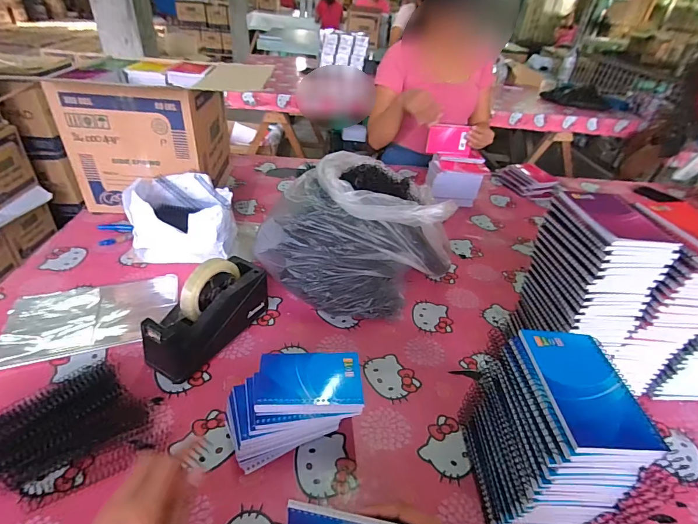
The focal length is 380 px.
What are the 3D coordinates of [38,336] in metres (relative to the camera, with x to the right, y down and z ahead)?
(-0.509, 0.123, 0.619)

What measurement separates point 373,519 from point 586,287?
1.202 feet

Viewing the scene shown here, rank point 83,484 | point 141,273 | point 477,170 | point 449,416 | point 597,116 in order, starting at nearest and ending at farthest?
point 83,484 → point 449,416 → point 141,273 → point 477,170 → point 597,116

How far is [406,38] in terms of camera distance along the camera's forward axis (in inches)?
50.48

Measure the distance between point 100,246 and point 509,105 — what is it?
242.7 cm

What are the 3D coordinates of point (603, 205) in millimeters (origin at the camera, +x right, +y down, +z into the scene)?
(345, -76, 511)

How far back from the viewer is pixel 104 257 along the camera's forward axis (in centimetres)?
79.6

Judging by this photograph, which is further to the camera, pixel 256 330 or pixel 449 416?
pixel 256 330

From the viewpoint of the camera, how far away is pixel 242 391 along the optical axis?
0.503 metres

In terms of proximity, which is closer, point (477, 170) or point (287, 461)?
point (287, 461)

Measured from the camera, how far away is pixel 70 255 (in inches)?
31.12

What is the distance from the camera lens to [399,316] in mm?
716

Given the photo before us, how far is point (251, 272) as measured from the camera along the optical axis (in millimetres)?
644

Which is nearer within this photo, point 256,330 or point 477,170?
point 256,330

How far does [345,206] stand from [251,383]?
305mm

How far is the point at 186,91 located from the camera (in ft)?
2.562

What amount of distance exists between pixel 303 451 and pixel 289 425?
0.152ft

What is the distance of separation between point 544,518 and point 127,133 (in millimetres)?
989

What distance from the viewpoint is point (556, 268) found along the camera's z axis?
1.729ft

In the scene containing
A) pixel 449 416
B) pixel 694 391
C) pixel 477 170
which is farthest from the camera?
pixel 477 170

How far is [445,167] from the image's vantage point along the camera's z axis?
3.930 feet

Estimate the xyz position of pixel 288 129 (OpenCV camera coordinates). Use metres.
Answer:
(-0.364, -0.803, 2.284)

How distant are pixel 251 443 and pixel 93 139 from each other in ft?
2.473
